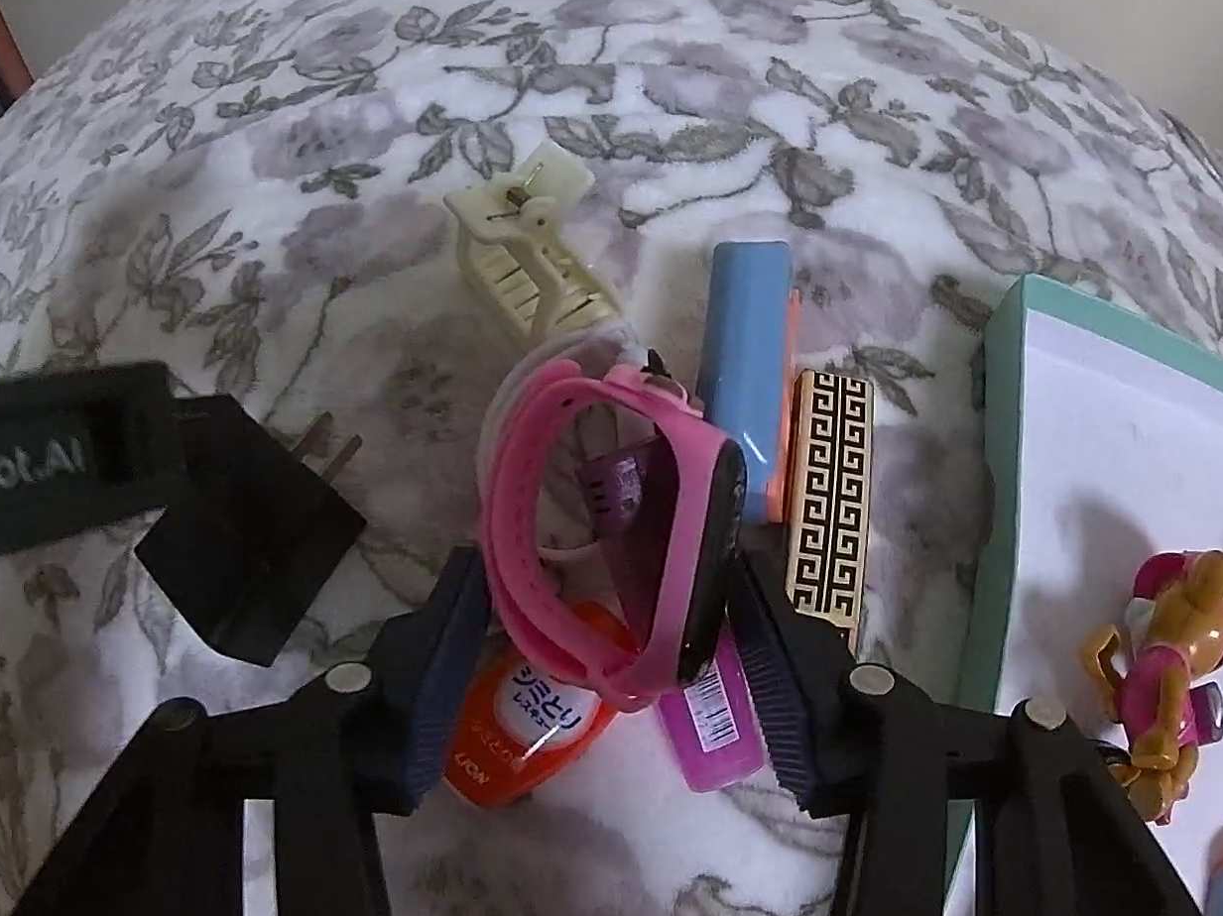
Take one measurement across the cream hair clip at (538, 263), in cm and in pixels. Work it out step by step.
Physical size: about 4.6 cm
Opposite edges: (509, 171), (561, 334)
Size in pixels = sqrt((561 - 509)^2 + (334 - 171)^2) = 171 px
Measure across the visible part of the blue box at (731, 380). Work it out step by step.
Physical size: about 2.1 cm
Opposite edges: (697, 378), (789, 385)
Size in pixels = sqrt((789 - 697)^2 + (385 - 378)^2) = 92 px
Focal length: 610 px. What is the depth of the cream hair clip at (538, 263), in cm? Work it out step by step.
Depth = focal length * physical size / size in pixels = 610 * 4.6 / 171 = 16.4 cm
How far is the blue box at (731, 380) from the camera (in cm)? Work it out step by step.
Depth = focal length * physical size / size in pixels = 610 * 2.1 / 92 = 13.9 cm
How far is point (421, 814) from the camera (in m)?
0.117
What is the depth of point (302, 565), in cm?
12.8
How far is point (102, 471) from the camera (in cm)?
6.0
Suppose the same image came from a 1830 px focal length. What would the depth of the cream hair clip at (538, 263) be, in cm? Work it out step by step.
Depth = focal length * physical size / size in pixels = 1830 * 4.6 / 171 = 49.2 cm
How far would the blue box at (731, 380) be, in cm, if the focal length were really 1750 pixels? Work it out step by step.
Depth = focal length * physical size / size in pixels = 1750 * 2.1 / 92 = 39.9 cm
